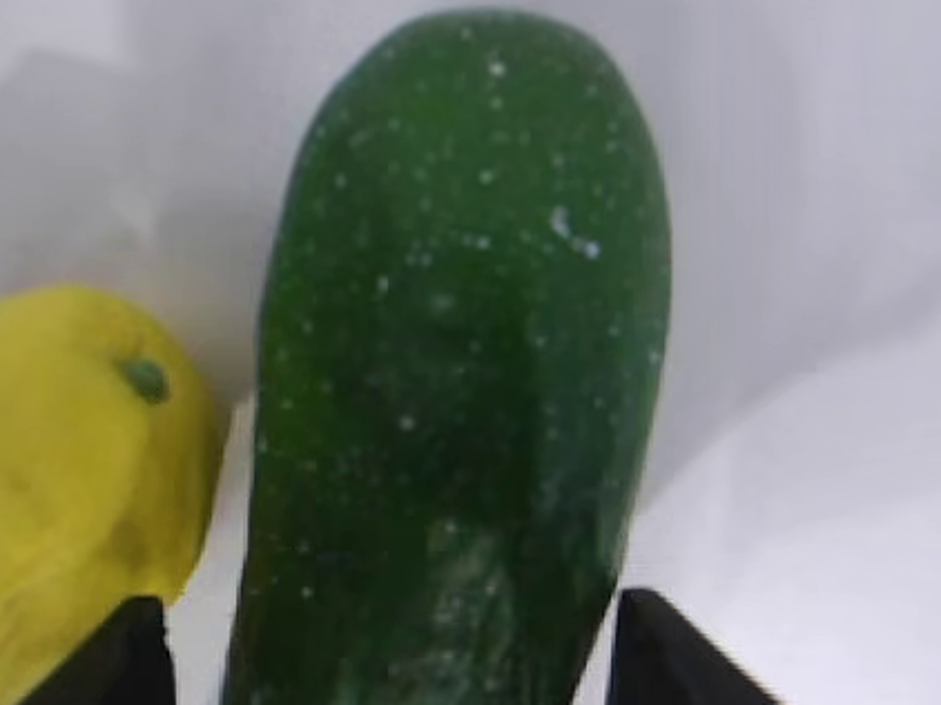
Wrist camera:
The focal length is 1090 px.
- Suppose a toss meant for the cucumber hit the lemon instead. Did it go wide to the left or right of the target, as seen by the camera?
= left
- To crop this photo so the cucumber stays in but the lemon is cut off, which side should I trim from, right or left?
= left
- Discarding the one that sits lower in the picture, which of the cucumber or the lemon is kept?
= the cucumber
